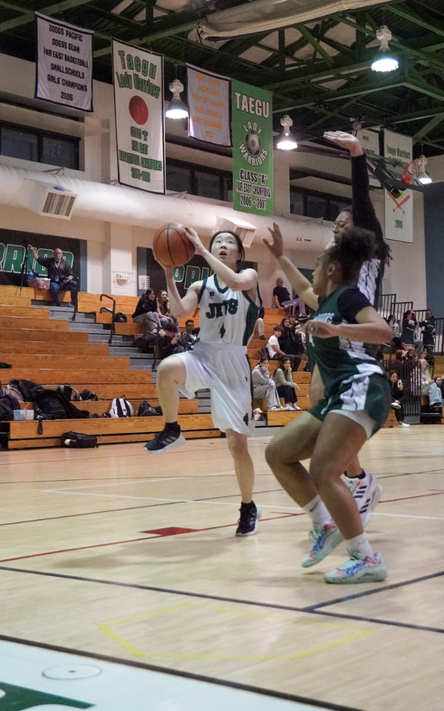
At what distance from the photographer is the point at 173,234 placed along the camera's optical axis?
16.5ft

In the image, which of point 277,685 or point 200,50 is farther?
point 200,50

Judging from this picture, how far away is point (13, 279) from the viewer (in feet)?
60.1

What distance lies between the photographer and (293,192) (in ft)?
85.0

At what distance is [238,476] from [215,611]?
1786 millimetres

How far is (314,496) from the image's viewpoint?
11.9 ft

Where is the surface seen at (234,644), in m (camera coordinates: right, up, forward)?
(0.04, -0.84, 2.40)

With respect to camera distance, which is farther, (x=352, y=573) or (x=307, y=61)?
(x=307, y=61)

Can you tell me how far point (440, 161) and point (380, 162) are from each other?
8.38 meters

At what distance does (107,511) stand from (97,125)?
15.5m

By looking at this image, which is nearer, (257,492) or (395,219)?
(257,492)

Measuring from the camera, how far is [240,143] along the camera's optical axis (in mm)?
15234

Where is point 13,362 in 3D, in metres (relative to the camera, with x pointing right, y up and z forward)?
(-3.41, -0.11, 13.55)

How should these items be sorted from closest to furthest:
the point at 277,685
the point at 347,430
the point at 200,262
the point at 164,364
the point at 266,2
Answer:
the point at 277,685 → the point at 347,430 → the point at 164,364 → the point at 266,2 → the point at 200,262

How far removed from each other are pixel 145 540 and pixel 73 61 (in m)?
10.5

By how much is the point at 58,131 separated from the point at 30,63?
1707 millimetres

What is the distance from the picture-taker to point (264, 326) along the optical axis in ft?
68.9

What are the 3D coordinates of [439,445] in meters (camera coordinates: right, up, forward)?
(3.13, -1.29, 11.95)

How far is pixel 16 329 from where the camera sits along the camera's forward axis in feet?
48.8

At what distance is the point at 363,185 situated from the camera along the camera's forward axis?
3.87m

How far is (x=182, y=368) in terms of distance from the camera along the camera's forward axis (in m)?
4.45

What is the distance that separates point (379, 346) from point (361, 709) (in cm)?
187

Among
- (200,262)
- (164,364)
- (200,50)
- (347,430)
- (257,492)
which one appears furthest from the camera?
(200,262)
